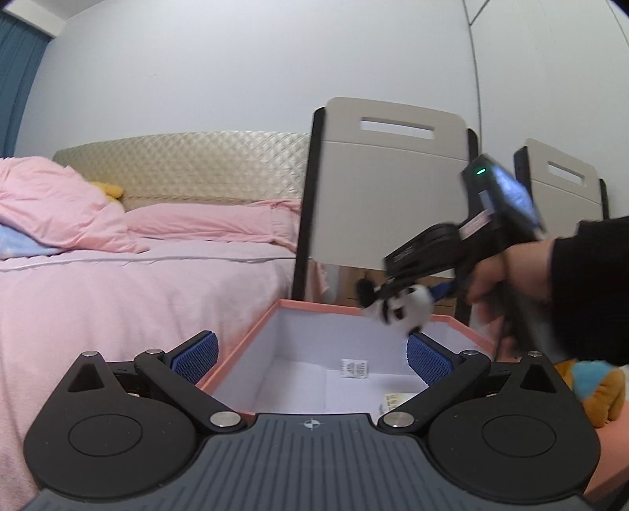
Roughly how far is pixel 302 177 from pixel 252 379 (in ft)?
3.46

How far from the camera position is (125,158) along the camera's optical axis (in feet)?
4.09

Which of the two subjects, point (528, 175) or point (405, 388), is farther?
point (528, 175)

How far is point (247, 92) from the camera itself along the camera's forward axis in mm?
1289

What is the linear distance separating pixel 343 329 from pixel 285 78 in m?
1.33

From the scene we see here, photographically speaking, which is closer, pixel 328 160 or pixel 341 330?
pixel 341 330

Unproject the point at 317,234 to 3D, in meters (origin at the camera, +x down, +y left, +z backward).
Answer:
(-0.054, -0.009, -0.523)

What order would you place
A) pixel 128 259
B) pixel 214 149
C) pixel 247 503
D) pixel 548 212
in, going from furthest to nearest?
pixel 214 149 → pixel 548 212 → pixel 128 259 → pixel 247 503

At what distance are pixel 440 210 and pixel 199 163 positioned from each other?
3.655 ft

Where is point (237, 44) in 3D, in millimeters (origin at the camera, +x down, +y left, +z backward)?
(-1226, 419, -1264)

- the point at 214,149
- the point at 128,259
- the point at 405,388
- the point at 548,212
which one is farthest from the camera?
the point at 214,149

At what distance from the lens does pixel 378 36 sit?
1230 mm

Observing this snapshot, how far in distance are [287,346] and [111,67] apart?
6.951 feet

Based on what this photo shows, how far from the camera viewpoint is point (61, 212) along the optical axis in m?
0.47

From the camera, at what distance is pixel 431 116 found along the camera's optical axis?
50.2 centimetres

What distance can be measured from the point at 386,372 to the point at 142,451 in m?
0.49

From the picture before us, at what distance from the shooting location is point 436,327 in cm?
46.2

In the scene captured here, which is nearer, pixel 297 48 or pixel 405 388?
pixel 405 388

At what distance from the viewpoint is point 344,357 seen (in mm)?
480

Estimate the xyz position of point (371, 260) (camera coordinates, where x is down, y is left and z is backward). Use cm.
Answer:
(-0.7, -10.3, -51.3)

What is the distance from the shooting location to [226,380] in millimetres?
221

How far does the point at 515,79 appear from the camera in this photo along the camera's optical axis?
3.768ft

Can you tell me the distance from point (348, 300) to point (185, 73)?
1.49 m
